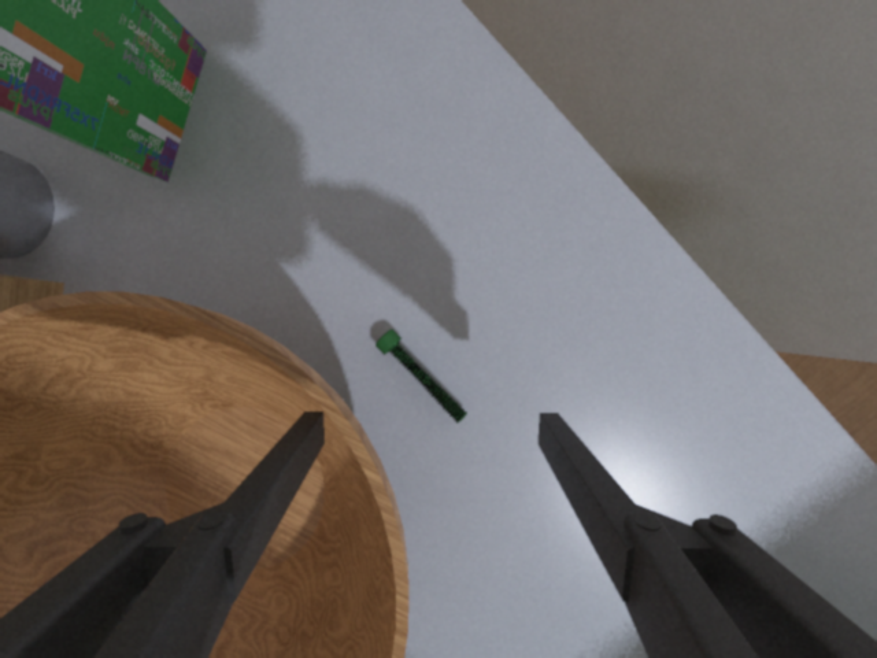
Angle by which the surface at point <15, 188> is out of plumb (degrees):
4
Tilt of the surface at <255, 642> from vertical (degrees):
42
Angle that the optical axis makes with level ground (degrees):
86
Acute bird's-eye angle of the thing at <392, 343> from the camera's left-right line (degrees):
46
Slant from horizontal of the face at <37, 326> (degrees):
79
